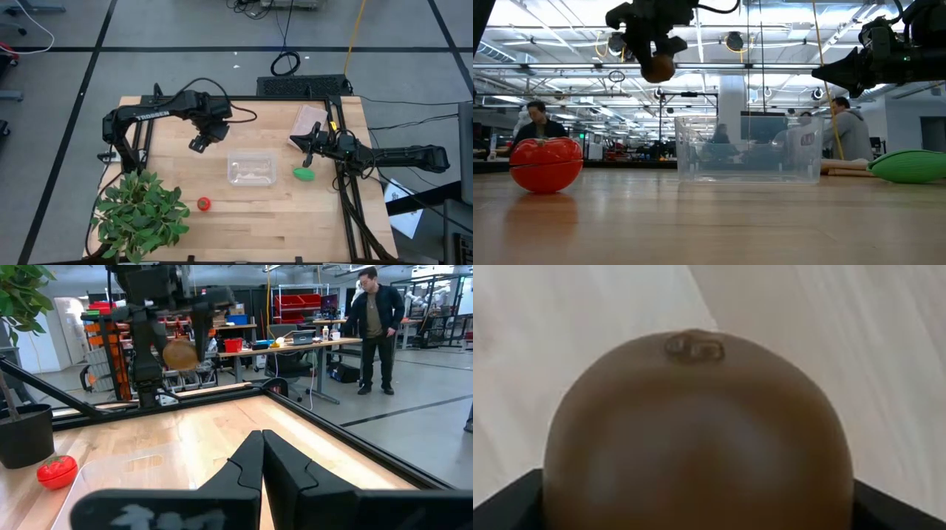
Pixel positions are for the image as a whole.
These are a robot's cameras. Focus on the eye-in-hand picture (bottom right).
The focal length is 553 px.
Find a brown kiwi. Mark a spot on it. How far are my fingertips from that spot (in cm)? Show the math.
Where the fingertips would meet: at (699, 503), depth ≈ 11.0 cm
Brown kiwi: at (696, 495), depth ≈ 7.6 cm
Forward = object depth - fingertip depth = 7.6 - 11.0 = -3.4 cm
Right of the fingertips ≈ -0.3 cm
Down from the fingertips ≈ -0.7 cm
Distance = √(forward² + right² + down²) = √((-3.4)² + (-0.3)² + (-0.7)²) = 3.5 cm
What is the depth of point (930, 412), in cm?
28.1
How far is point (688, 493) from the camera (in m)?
0.076
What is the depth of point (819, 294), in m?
0.275
